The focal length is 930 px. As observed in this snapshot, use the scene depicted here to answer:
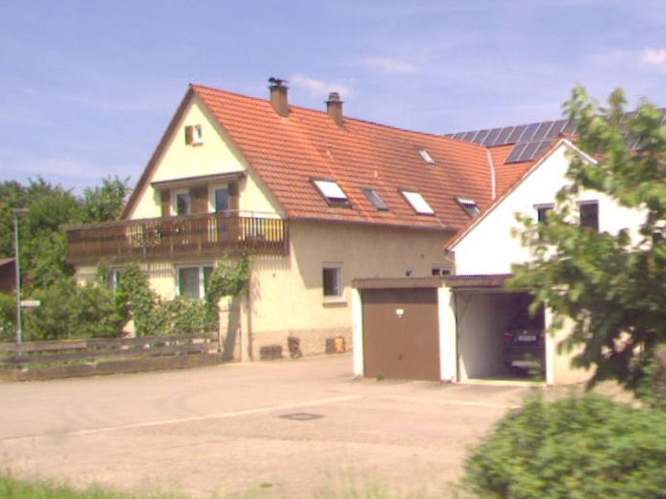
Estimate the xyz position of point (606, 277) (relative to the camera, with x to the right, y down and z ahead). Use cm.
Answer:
(191, 18, 636)

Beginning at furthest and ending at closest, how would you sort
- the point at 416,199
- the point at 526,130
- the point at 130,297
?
the point at 526,130
the point at 416,199
the point at 130,297

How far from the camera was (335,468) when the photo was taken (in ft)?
38.0

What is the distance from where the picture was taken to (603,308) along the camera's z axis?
704 cm

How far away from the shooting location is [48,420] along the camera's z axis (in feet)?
56.9

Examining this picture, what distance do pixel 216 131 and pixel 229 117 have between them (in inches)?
27.5

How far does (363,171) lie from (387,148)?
3.65 m

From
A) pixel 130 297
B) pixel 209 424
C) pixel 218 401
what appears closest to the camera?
pixel 209 424

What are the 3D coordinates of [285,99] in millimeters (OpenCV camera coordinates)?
(-1700, -5588, 37672)

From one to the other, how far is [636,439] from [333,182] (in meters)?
30.0

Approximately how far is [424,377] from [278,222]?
34.6ft

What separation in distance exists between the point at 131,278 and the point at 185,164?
5.10 m

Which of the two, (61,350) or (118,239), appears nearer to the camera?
(61,350)

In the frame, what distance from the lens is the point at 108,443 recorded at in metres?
14.3

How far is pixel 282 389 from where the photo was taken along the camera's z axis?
22452 millimetres

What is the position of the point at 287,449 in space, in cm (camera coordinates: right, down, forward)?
(-59, 267, 1326)

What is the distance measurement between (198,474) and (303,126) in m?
27.4

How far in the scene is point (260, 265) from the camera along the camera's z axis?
1238 inches

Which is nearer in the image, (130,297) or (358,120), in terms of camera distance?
(130,297)

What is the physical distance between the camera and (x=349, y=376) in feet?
85.4

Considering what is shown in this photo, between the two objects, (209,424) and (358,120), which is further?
(358,120)

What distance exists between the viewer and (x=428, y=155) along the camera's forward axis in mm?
43200

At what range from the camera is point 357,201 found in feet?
116
